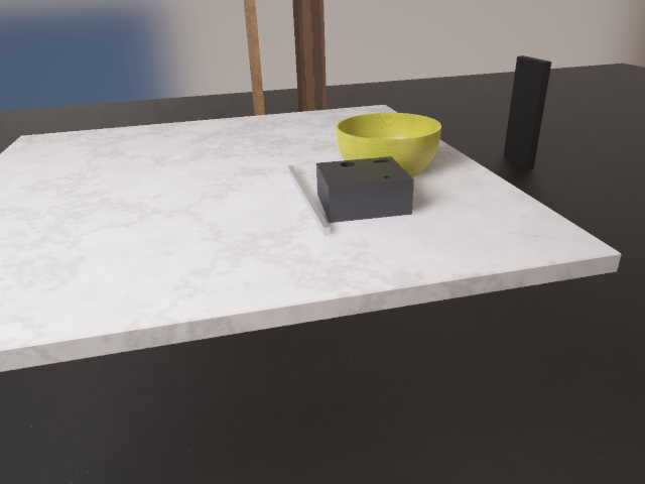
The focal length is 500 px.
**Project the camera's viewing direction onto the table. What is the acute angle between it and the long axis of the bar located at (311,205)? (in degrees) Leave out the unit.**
13

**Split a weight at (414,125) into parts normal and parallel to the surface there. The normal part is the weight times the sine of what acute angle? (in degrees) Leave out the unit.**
5

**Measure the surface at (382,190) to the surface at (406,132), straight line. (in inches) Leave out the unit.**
12.4

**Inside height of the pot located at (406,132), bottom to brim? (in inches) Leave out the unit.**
3.1

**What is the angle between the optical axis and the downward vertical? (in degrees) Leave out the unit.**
63

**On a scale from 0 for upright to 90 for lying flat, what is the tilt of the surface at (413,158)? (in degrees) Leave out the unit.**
15

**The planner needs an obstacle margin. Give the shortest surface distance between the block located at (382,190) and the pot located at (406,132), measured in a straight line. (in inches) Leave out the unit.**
0.5

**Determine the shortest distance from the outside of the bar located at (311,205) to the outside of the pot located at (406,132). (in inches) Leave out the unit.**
3.5

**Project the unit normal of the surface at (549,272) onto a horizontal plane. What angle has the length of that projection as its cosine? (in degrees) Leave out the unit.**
0

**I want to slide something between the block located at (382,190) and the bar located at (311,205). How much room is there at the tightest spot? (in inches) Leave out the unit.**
0.4

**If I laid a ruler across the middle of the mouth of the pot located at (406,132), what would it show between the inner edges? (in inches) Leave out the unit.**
7.3

